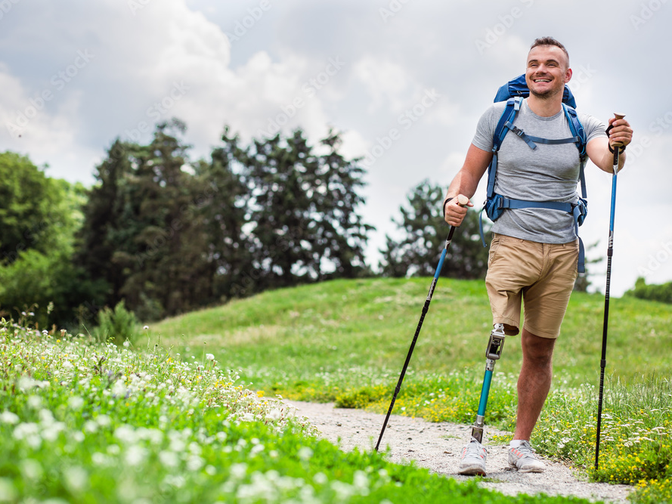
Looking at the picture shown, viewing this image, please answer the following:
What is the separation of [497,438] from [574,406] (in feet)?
3.01

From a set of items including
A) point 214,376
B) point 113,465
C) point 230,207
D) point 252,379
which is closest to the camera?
point 113,465

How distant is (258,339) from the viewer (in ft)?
56.7

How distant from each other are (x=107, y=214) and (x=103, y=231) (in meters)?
1.50

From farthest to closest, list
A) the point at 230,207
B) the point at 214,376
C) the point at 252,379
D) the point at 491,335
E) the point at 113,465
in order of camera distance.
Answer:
1. the point at 230,207
2. the point at 252,379
3. the point at 214,376
4. the point at 491,335
5. the point at 113,465

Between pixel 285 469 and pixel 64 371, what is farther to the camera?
pixel 64 371

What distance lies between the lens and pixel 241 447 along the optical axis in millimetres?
3068

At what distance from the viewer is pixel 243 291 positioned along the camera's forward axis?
123 ft

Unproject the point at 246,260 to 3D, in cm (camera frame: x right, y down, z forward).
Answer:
(-629, 59, 3839)

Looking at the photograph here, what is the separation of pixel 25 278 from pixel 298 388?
36662 mm

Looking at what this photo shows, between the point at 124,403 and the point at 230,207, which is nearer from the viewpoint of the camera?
the point at 124,403

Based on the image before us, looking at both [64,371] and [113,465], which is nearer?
[113,465]

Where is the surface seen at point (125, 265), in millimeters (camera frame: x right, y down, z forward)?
(-16916, 1097, 43967)

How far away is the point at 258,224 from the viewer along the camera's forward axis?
3862 centimetres

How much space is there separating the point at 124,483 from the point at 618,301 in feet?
80.6

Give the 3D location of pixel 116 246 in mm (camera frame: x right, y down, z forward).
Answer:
(-18227, -438, 45270)

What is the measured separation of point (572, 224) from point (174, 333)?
17634 mm

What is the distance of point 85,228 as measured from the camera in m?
46.7

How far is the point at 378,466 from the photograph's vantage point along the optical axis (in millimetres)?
3434

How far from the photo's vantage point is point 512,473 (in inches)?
165

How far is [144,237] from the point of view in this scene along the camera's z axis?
41.3 metres

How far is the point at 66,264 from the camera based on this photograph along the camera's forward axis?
4414cm

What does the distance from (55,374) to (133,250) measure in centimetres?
4218
